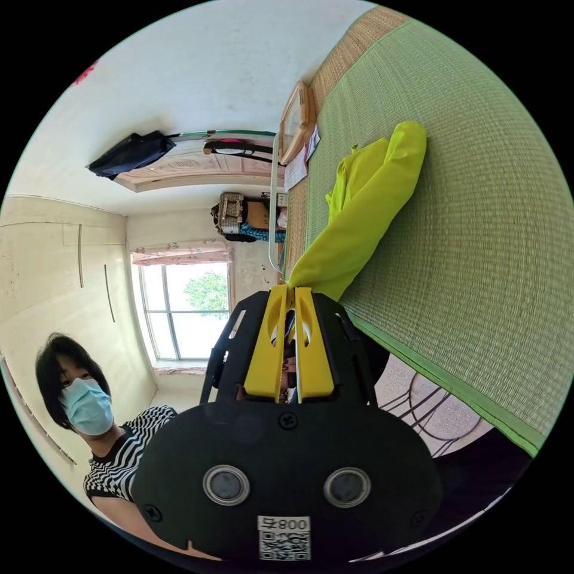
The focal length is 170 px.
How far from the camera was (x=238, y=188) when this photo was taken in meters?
2.151

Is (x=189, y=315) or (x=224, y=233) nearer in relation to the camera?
(x=224, y=233)

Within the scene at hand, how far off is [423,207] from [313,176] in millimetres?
581

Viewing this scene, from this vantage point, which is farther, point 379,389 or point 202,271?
point 202,271

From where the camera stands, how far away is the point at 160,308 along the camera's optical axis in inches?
136.66

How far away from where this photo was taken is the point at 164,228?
2.838 metres

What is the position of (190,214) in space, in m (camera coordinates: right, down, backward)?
(-2.033, -1.564, -2.915)

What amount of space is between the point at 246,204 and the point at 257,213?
23.6cm

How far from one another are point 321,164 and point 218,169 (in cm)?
180.5

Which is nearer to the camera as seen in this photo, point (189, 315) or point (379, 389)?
point (379, 389)

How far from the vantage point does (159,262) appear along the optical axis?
299.4 cm

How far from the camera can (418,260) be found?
0.782ft

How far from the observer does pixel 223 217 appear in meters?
2.321

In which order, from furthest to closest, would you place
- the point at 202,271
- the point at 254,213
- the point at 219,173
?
the point at 202,271 → the point at 254,213 → the point at 219,173

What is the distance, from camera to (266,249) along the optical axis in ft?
11.053

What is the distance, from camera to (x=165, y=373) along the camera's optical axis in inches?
138.84

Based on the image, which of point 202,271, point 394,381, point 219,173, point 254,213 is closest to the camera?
point 394,381

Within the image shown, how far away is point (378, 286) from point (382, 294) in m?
0.020

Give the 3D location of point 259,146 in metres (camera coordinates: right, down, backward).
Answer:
(-0.237, -1.168, -1.048)

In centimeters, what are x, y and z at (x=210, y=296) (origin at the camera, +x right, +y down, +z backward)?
(-179.7, 12.0, -361.8)

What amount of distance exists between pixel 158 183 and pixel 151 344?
3.987m

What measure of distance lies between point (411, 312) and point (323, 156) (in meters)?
0.642

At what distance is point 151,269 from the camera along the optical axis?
318.4cm
